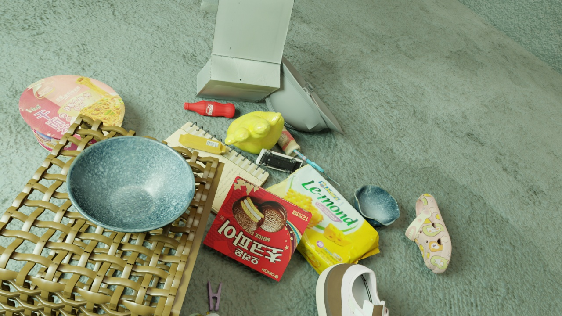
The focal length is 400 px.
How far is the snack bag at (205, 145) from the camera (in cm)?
85.7
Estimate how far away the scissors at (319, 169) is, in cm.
90.7
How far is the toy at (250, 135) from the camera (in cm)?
87.9
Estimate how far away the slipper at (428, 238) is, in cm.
90.3
